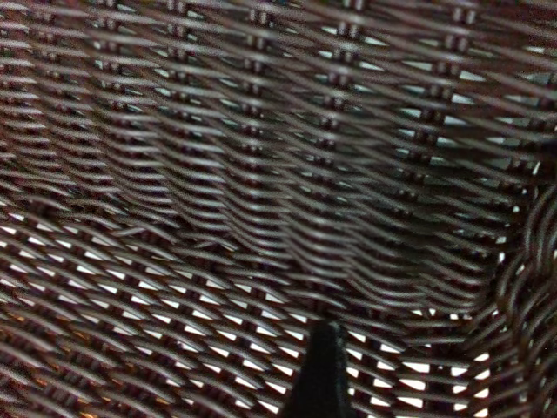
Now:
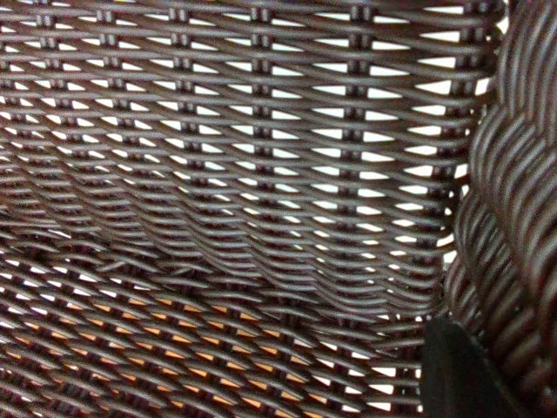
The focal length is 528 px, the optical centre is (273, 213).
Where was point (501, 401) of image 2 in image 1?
on the gripper
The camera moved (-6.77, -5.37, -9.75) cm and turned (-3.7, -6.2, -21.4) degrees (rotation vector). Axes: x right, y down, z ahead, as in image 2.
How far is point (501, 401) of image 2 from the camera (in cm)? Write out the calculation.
In image 1: it moves with the camera, so can't triangulate
Depth by eye ≈ 9.0 cm
